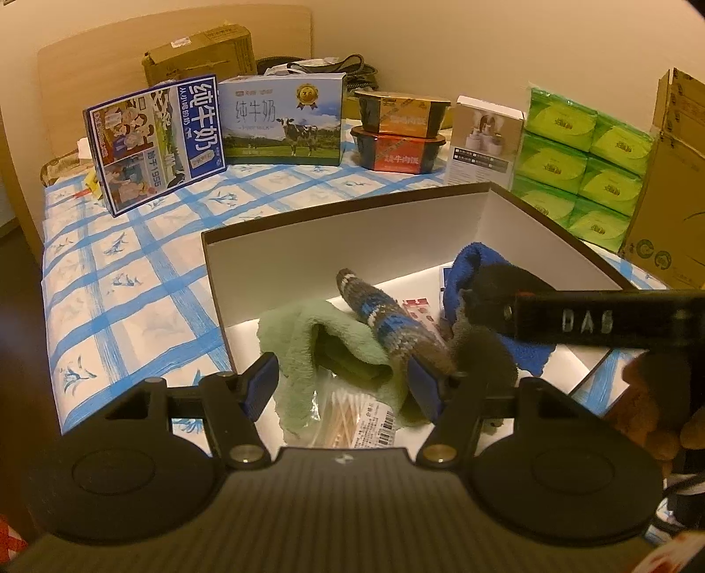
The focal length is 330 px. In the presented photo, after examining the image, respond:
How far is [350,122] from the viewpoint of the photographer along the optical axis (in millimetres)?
779

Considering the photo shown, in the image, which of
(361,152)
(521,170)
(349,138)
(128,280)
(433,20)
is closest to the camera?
(128,280)

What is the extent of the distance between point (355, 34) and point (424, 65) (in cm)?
41.6

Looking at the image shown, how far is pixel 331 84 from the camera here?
1.928ft

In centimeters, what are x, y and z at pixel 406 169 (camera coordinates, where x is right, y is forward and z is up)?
(13.5, 68.0, 23.9)

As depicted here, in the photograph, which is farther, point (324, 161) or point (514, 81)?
point (514, 81)

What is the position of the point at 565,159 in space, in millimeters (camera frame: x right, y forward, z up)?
(395, 461, 214)

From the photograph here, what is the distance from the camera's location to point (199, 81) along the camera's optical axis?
0.528 meters

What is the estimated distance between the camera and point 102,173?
0.462m

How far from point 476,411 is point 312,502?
4.8 cm

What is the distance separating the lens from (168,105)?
0.504m

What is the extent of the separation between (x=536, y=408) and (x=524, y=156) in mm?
567

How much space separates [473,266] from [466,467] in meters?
0.258

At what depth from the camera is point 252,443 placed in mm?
62

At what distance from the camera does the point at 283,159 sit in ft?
2.286

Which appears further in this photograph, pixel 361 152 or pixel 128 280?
pixel 361 152

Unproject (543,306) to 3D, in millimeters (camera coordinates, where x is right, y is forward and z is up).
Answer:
(82, 117, -11)

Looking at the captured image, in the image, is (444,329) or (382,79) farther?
(382,79)

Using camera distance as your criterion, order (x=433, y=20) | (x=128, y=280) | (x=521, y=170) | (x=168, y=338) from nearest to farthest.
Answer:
(x=168, y=338)
(x=128, y=280)
(x=521, y=170)
(x=433, y=20)

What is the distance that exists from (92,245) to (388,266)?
19.39 inches

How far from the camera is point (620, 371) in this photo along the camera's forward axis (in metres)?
0.282

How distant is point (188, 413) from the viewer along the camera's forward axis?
0.081 metres

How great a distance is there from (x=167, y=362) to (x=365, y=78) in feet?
4.503
